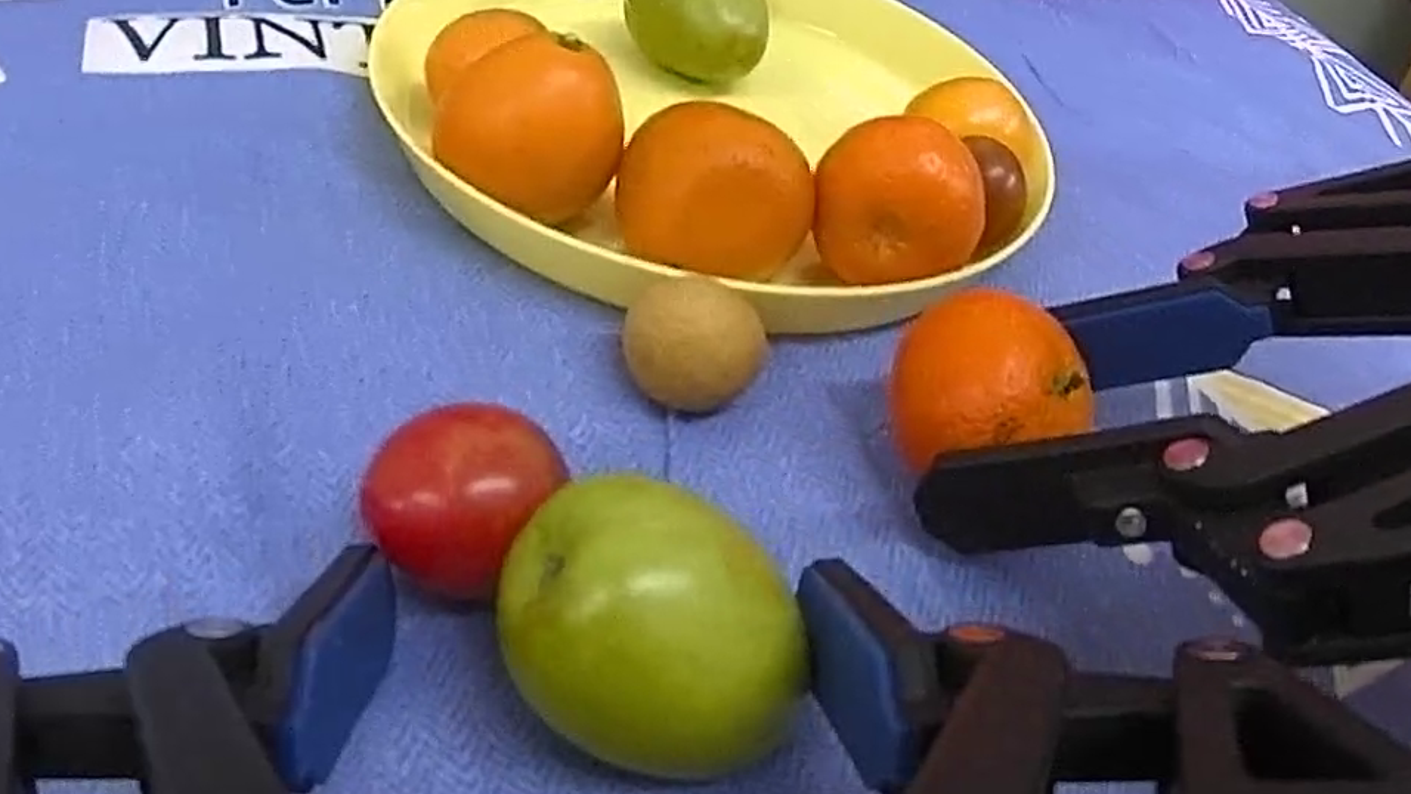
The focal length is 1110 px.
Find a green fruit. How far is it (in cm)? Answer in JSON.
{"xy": [647, 629], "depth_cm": 12.8}
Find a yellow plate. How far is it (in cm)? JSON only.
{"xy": [853, 55], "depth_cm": 34.5}
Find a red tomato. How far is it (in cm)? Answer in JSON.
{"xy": [451, 488], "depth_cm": 15.2}
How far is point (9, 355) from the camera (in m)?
0.188
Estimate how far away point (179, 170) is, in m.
0.240
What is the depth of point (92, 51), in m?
0.275
